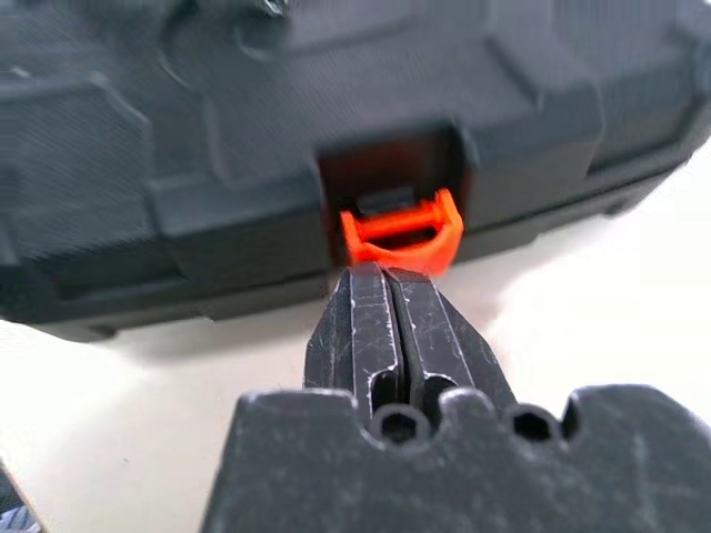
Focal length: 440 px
Is the separation between the spot at (x=394, y=314) and the camera under 6 inches? Write 1 for yes and 0 for no.
Answer:
1
Give me the direct distance from the spot at (x=101, y=386) to the spot at (x=400, y=298).
Answer:
Around 3.9 inches
Judging from the image, how far is the spot at (x=468, y=28) from the spot at (x=184, y=88)?
Answer:
Around 3.0 inches
What is the distance between the camera and the spot at (x=248, y=182)?
Answer:
Around 3.8 inches
For my depth test, please say which of the spot at (x=101, y=386) and the spot at (x=400, y=298) is the farther object.
Answer:
The spot at (x=101, y=386)
Depth of the spot at (x=542, y=328) from the viewer?
Answer:
Around 5.1 inches
Tell me how far into the scene the spot at (x=468, y=28) sits, measured from the camera.
Answer:
Around 4.6 inches
Less than 2 inches from the camera: is that where the spot at (x=184, y=88) is? Write 1 for yes and 0 for no.
Answer:
0
